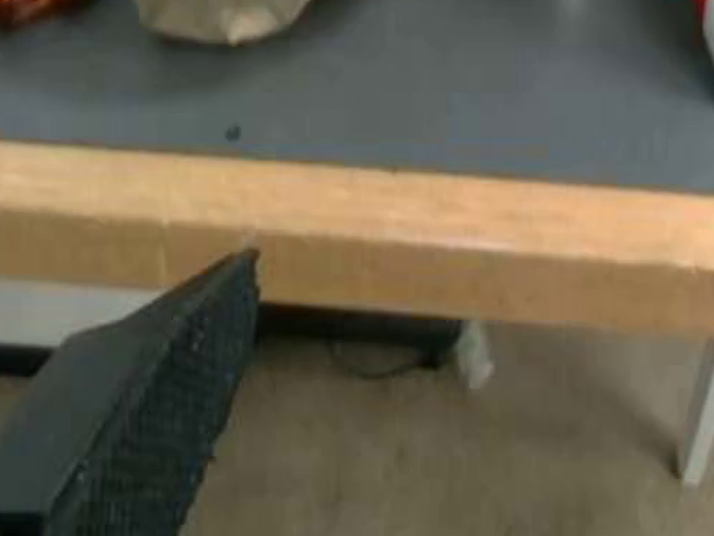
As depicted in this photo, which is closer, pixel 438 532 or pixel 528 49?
pixel 528 49

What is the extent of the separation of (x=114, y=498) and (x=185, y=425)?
17mm

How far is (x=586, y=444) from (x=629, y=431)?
0.083 metres

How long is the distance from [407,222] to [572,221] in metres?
0.053

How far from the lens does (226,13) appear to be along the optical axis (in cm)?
28.7

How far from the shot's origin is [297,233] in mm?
224

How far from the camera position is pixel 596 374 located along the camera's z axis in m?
1.207

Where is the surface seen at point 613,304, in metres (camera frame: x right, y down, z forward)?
(0.082, 0.009, 0.212)

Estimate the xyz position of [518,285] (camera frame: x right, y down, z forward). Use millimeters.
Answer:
(52, 4, 216)

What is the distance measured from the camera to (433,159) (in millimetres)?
241

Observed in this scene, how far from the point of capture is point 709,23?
0.267 m

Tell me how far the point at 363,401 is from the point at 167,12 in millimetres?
951

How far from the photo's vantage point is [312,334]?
1.306m

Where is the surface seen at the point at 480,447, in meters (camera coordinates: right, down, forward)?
(0.204, 0.223, 1.127)

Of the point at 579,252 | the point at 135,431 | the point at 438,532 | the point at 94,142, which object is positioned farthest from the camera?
the point at 438,532

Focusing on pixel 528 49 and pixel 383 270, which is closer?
pixel 383 270

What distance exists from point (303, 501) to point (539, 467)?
37.4cm

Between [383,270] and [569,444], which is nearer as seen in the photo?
[383,270]

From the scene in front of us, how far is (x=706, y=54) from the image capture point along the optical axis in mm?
282

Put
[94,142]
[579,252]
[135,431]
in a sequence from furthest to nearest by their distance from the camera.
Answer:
[94,142]
[579,252]
[135,431]

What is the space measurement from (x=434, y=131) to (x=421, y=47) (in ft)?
0.187

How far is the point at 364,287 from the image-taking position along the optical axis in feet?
0.751

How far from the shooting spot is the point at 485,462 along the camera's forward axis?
1.110 m
